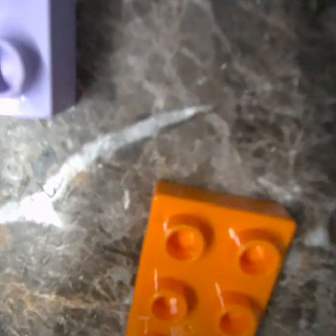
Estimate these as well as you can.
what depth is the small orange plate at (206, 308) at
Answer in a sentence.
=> The distance between the lens and the small orange plate at (206, 308) is 3.3 in.
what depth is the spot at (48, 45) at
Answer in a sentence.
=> The distance between the lens and the spot at (48, 45) is 2.4 in.
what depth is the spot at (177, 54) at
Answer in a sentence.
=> The distance between the lens and the spot at (177, 54) is 3.1 in.
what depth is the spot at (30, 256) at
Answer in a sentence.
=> The distance between the lens and the spot at (30, 256) is 3.6 in.
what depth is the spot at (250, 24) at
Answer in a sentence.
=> The distance between the lens and the spot at (250, 24) is 3.1 in.
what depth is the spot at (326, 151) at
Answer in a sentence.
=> The distance between the lens and the spot at (326, 151) is 3.4 in.
